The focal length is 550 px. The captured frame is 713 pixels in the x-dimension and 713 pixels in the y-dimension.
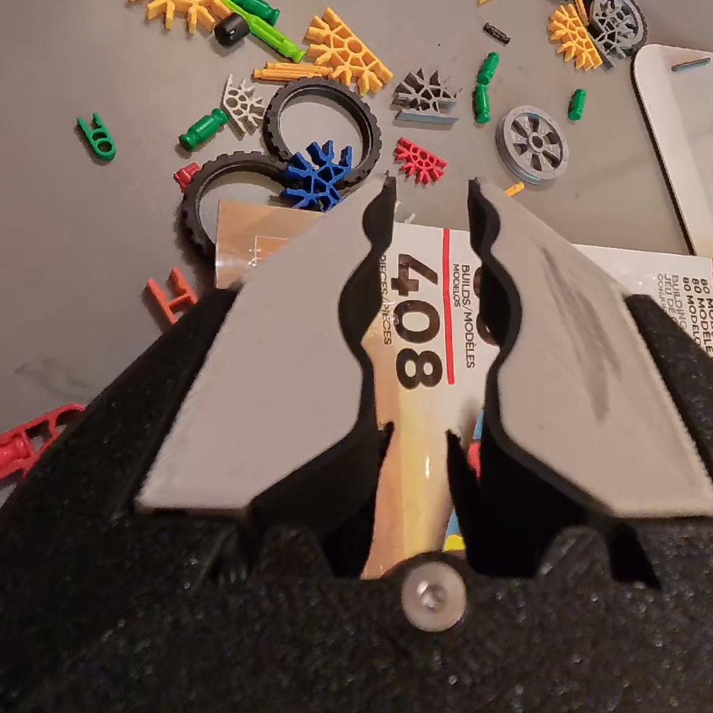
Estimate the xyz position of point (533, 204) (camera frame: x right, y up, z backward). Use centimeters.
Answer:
(8.3, 7.1, -23.7)

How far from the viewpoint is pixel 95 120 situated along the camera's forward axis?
0.17 m

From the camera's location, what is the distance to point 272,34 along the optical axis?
19.6 centimetres

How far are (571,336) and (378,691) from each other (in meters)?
0.05

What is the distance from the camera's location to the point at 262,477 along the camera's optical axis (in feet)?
0.24

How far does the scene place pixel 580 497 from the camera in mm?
66

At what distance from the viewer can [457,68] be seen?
0.761ft

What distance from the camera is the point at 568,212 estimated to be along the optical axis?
24.4cm

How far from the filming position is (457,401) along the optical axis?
205 millimetres

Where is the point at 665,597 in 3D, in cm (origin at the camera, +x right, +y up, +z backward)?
(2.9, -2.2, -5.4)

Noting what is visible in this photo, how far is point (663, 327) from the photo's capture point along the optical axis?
82 millimetres

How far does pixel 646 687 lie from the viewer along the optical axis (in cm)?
4.9

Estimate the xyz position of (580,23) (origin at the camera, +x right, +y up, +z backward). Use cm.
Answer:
(12.3, 18.2, -25.8)
